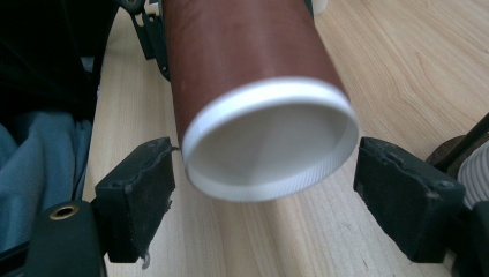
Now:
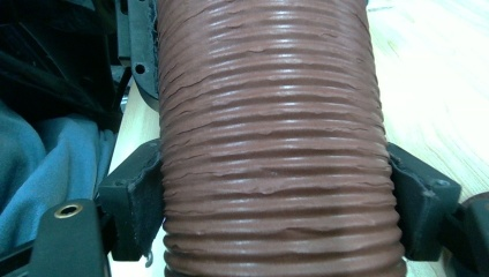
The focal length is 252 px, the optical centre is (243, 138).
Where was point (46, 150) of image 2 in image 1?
[17, 144]
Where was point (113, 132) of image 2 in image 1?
[90, 121]
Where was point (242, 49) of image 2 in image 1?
moved
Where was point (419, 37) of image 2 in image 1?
out of view
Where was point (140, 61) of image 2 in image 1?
moved
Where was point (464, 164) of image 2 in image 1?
[437, 113]
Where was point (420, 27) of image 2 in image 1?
out of view
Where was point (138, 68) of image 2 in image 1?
moved
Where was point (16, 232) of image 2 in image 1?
out of view
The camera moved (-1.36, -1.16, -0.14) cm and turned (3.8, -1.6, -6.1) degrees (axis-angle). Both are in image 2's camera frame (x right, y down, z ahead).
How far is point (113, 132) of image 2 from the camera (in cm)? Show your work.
Same point in image 1: (90, 121)
Lens distortion: small
Corrected for the turn = (90, 121) rotated by (-3.8, 1.6, 6.1) degrees = (102, 122)
Shift in x = 102 - 113 = -11 px
Pixels from centre = 102 - 243 = -141 px
Depth = (focal length · move right - pixels from centre · move ahead) / shift = (252 · (-1.36) - (-141) · (-0.14)) / (-11) = (-342.72 - 19.74) / (-11) = -362.46 / (-11) = 33.0 cm
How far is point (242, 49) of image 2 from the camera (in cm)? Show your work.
Same point in image 1: it moved, so can't triangulate
Depth ≈ 6.2 cm
